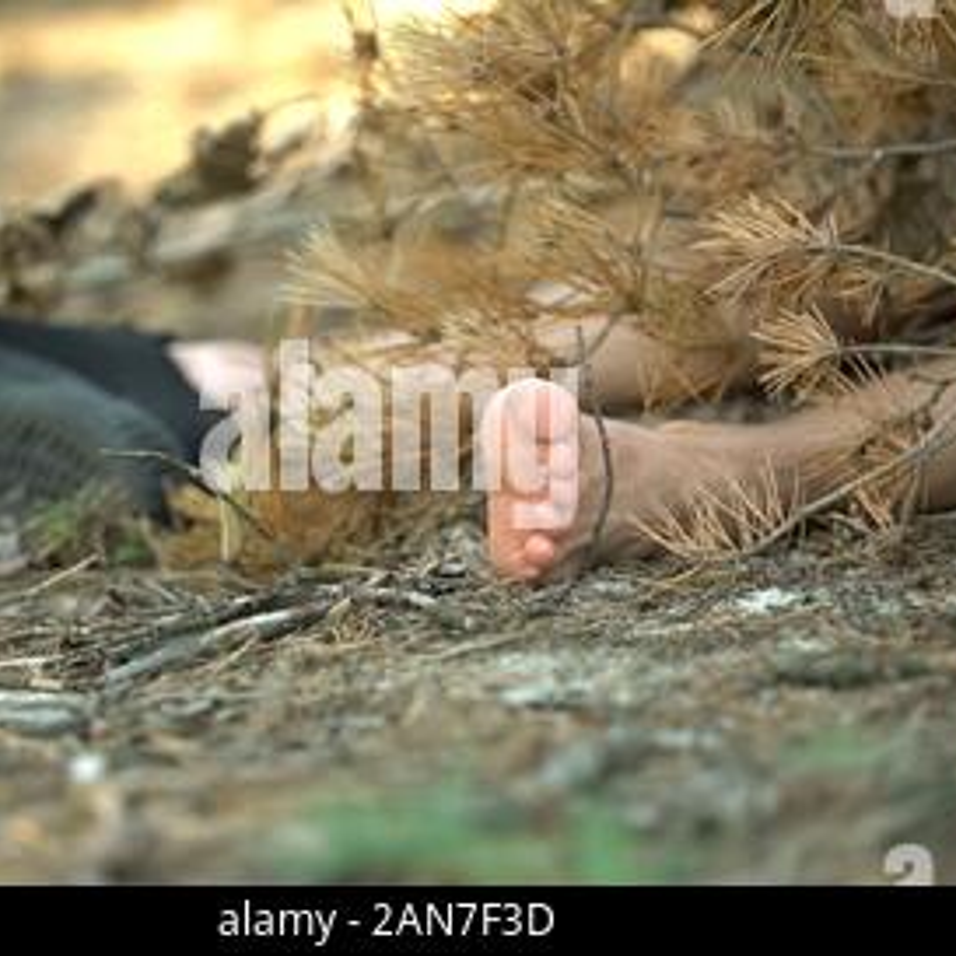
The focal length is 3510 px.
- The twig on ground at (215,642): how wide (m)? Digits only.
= 0.01
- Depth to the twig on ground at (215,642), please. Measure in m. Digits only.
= 1.67
